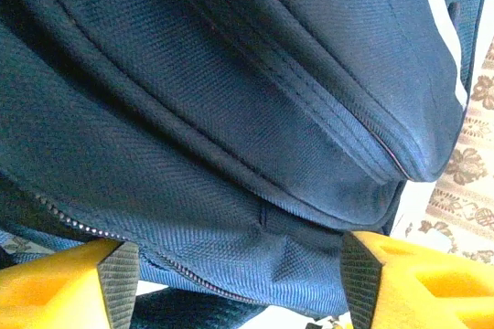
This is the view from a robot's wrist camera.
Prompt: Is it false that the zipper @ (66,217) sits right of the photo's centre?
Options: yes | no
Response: yes

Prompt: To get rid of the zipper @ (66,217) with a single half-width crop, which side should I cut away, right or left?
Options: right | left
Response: left

